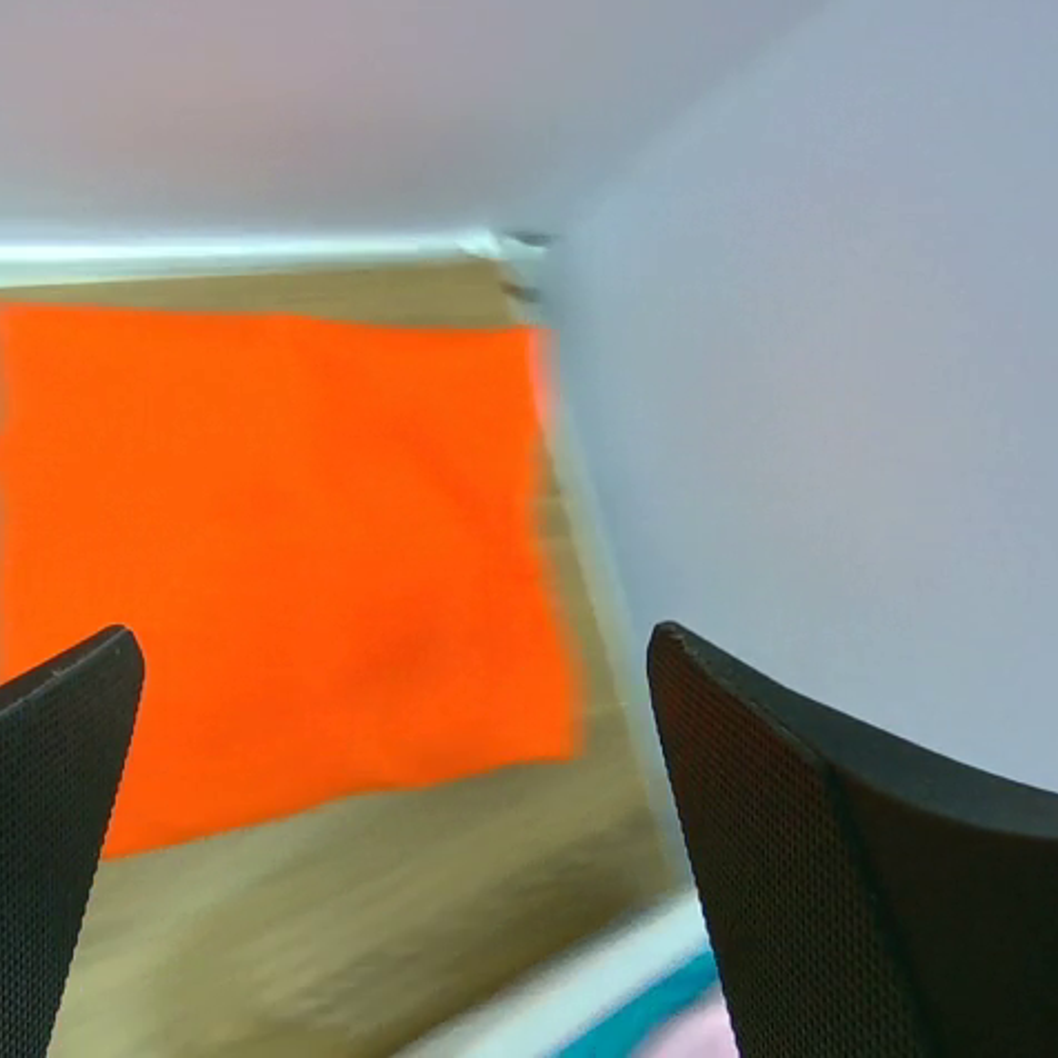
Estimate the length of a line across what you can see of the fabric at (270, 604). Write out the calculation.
True size ≈ 20.4 cm
Endpoints: (237, 317), (295, 809)
Apparent size = √((295 - 237)² + (809 - 317)²) = 495 px
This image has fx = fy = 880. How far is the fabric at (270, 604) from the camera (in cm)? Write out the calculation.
Distance from the camera = focal length · true size / apparent size = 880 · 20.4 / 495 = 36.3 cm
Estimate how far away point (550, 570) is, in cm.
43.1
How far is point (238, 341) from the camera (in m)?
0.371
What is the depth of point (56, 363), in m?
0.339
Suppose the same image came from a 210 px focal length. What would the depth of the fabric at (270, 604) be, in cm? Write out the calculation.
Distance from the camera = focal length · true size / apparent size = 210 · 20.4 / 495 = 8.7 cm
